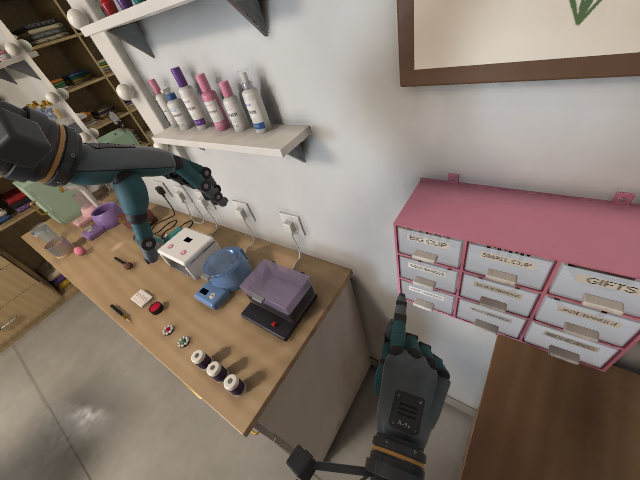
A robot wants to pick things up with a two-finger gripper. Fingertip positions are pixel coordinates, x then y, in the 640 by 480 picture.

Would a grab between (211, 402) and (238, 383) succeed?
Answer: No

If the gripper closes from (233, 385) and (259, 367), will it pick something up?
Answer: No

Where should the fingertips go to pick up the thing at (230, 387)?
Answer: [[227, 396], [243, 376]]

